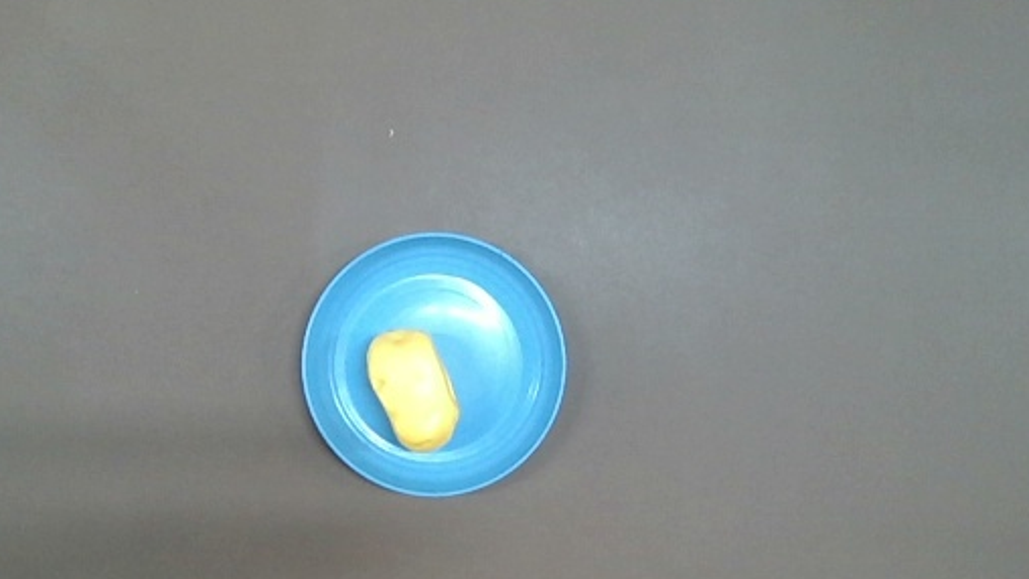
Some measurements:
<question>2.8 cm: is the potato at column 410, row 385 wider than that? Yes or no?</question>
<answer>Yes</answer>
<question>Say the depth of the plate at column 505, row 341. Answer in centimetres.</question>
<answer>Approx. 59.2 cm</answer>
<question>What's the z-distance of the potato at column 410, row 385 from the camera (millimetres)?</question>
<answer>Approx. 560 mm</answer>
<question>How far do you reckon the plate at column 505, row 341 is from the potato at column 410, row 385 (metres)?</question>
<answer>Approx. 0.085 m</answer>
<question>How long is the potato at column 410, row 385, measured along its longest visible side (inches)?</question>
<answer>Approx. 3.5 in</answer>
